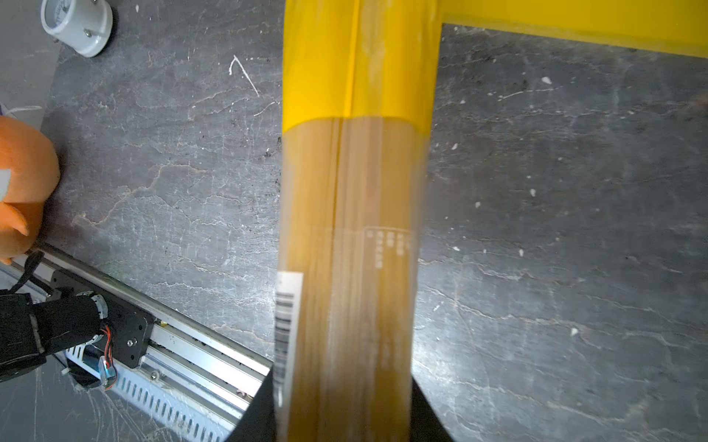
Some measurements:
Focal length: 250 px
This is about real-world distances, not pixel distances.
Distance from the spot at (632, 154) to the spot at (586, 331)? Reply in plain English.
Answer: Approximately 15.7 centimetres.
What is the depth value of the spot at (622, 49)? Reply in plain English.
Answer: 23.2 centimetres.
how far away is the spot at (632, 154) from the camera in this shot
Reply in plain English.
Answer: 22.6 centimetres, roughly.
What distance separates the spot at (343, 134) from the camera? Reply in plain English.
Answer: Roughly 7.2 centimetres from the viewpoint.
Find the depth of the spot at (243, 42). Reply in plain English.
Answer: It's roughly 32.9 centimetres from the lens.
Estimate depth: the spot at (586, 331). Reply in plain English.
Answer: It's 22.9 centimetres away.
